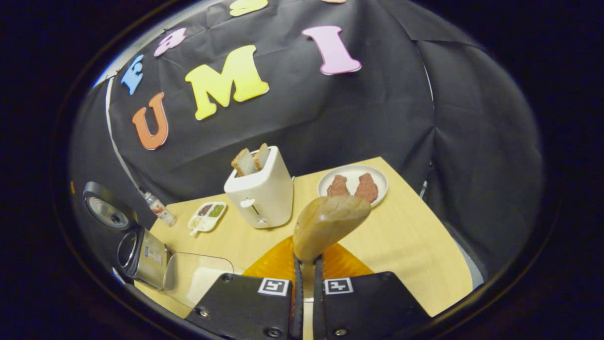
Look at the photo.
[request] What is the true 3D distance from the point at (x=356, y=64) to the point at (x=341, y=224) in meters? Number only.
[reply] 0.694
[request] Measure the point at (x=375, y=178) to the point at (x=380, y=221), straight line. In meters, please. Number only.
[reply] 0.167
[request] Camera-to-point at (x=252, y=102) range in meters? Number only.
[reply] 0.577
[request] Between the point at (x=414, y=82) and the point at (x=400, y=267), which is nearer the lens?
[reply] point at (x=400, y=267)
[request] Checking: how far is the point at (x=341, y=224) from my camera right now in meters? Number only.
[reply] 0.073
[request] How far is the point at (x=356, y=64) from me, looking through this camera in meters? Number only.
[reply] 0.487
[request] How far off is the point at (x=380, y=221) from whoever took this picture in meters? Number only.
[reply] 0.318
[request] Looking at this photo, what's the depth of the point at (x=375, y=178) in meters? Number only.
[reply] 0.440
